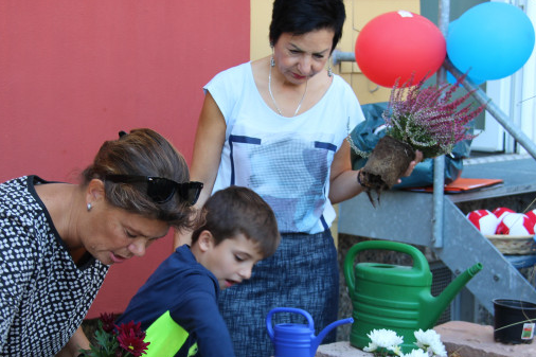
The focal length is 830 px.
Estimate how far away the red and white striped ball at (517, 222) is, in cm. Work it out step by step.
Endpoints: (495, 232), (534, 232)
Real span ≈ 21.0 cm
Apparent span = 534 − 495 = 39 px
Depth = focal length × real span ÷ apparent span = 830 × 21.0 ÷ 39 = 446.9 cm
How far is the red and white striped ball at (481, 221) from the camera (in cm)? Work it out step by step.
Endpoints: (472, 211), (494, 234)
Real span ≈ 17.5 cm
Apparent span = √((494 − 472)² + (234 − 211)²) = 32 px
Depth = focal length × real span ÷ apparent span = 830 × 17.5 ÷ 32 = 453.9 cm
